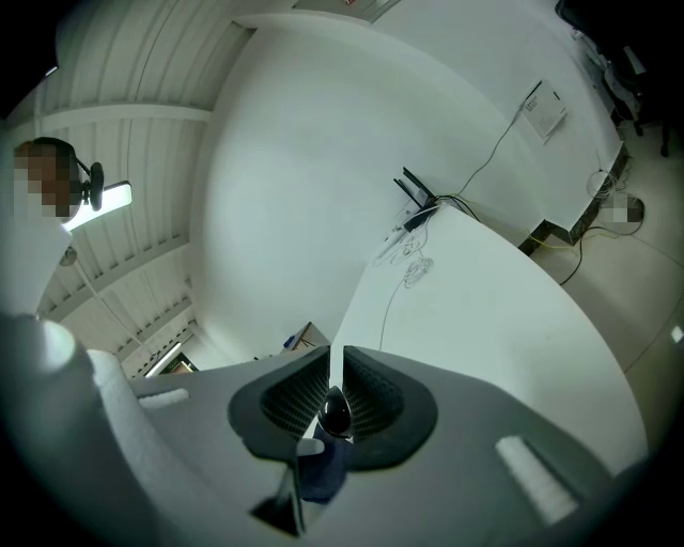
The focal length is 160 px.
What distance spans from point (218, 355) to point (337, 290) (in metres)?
4.009

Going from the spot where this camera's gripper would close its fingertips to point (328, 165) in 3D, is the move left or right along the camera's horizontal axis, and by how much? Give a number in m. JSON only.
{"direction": "left", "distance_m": 0.062}

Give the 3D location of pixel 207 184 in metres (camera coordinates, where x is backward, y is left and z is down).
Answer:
(-1.131, 1.227, -0.788)

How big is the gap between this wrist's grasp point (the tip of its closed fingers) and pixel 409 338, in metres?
0.223

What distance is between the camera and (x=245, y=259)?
1382 mm

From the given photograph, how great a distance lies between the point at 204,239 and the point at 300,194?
1.371m

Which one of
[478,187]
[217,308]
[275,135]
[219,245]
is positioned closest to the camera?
[478,187]

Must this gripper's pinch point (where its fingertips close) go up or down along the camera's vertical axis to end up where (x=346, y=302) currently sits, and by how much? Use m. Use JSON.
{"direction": "down", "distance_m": 0.213}

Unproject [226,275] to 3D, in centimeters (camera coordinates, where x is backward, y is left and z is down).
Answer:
(-160.3, 130.1, 6.5)

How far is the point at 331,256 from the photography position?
111.0 cm

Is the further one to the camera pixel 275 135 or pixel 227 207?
pixel 227 207

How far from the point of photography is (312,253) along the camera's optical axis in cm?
114.3

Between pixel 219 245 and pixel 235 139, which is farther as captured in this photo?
pixel 219 245

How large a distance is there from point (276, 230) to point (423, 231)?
996 mm

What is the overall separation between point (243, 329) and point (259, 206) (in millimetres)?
1866

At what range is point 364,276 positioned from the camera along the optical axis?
87.9cm

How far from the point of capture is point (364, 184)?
32.78 inches

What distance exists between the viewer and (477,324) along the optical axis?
0.168m

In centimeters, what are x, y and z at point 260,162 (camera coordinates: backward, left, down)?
(-92.5, 55.6, -73.7)

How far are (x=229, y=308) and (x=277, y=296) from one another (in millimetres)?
1063

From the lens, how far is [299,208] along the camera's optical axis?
3.318ft

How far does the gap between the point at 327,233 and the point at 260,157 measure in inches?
28.34

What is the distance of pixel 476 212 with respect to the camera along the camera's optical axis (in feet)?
2.275

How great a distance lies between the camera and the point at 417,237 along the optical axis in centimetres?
57.8

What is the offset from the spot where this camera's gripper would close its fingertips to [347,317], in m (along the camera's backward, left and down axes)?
(-0.527, -0.036, 0.143)

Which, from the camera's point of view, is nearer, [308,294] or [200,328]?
[308,294]

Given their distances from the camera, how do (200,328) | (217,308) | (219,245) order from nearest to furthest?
(219,245) < (217,308) < (200,328)
